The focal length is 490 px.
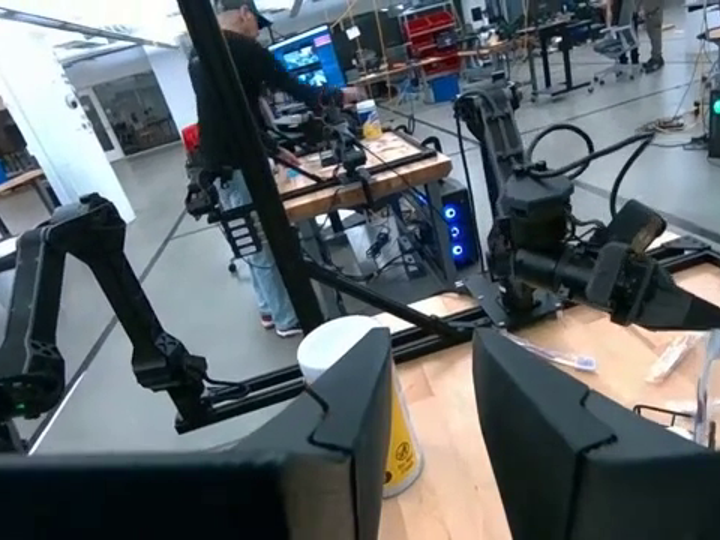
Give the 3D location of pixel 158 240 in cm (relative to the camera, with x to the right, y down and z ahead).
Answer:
(-211.3, -31.0, 527.5)

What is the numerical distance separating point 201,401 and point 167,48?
5487 mm

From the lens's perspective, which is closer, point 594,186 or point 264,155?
point 264,155

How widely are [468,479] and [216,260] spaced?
3.953 meters

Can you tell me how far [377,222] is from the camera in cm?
343.2

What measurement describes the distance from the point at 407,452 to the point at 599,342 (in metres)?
0.371

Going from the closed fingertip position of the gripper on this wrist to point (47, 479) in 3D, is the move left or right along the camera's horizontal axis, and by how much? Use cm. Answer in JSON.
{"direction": "left", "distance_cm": 4.0}

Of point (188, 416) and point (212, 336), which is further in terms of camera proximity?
point (212, 336)

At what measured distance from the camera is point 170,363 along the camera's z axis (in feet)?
2.618

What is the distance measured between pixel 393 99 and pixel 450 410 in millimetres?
5279

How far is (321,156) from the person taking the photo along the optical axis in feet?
7.799

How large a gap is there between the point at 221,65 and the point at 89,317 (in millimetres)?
3798

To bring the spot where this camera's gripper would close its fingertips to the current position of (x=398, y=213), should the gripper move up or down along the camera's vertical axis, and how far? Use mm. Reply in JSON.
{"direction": "up", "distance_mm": 389}

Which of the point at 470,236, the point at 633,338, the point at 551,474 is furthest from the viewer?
the point at 470,236

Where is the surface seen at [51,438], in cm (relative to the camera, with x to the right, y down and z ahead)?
(-153.2, 84.3, 252.9)

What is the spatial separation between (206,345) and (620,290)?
2.813 m

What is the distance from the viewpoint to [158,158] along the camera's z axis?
610.0cm

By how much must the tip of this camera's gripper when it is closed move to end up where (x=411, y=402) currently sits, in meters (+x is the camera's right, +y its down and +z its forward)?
(0.065, 0.190, 0.652)

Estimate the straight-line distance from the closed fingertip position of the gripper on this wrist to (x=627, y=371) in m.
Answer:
0.696

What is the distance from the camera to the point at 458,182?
2.769 metres

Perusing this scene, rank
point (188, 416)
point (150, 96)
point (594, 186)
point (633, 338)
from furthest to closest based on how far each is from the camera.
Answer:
point (150, 96)
point (594, 186)
point (188, 416)
point (633, 338)

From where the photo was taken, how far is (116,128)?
571.4 cm

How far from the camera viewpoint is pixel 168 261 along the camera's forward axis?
181.45 inches

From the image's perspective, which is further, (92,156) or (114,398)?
(92,156)

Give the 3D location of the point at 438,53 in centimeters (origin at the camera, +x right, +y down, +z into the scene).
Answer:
(92.2, -251.4, 556.4)

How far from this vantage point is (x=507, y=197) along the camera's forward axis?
522 millimetres

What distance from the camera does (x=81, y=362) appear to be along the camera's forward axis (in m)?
3.212
